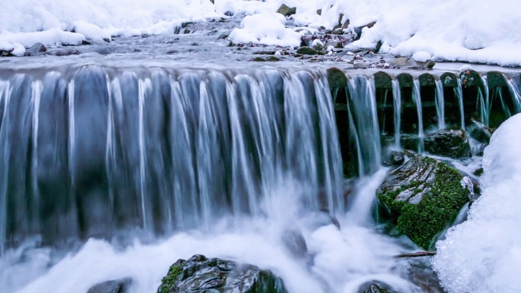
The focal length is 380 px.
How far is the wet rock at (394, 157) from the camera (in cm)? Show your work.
Edges: (383, 158), (404, 158)
Physical span ≈ 25.0 cm
Apparent span = 404 - 383 = 21 px
Depth = focal length × physical span / apparent span = 380 × 25.0 / 21 = 452.4 cm
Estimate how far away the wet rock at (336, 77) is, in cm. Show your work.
Edges: (334, 67), (334, 88)
Physical span ≈ 25.8 cm
Apparent span = 88 - 67 = 21 px
Depth = focal length × physical span / apparent span = 380 × 25.8 / 21 = 466.9 cm
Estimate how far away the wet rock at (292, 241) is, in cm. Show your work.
Edges: (285, 229), (304, 256)
Physical span ≈ 32.3 cm
Apparent span = √((304 - 285)² + (256 - 229)²) = 33 px
Depth = focal length × physical span / apparent span = 380 × 32.3 / 33 = 371.9 cm
